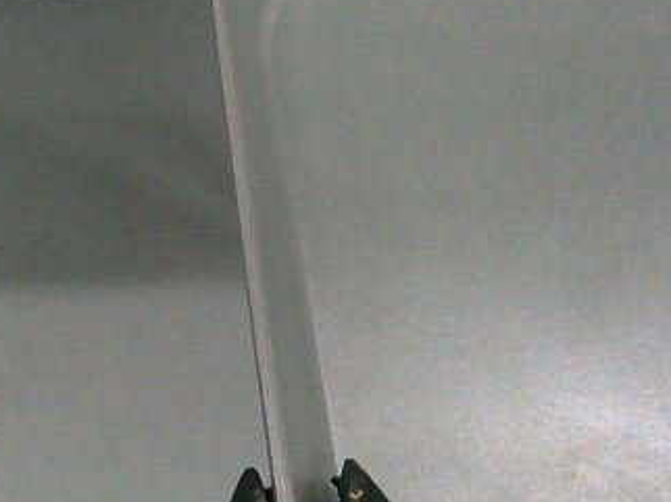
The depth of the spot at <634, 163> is 14 cm.
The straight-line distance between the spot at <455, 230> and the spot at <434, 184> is 1 cm.
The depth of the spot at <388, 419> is 11 cm.
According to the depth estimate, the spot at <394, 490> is 11 cm from the camera.
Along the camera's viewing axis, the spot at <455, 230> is 13 cm out.
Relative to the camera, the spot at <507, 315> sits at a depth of 12 cm.
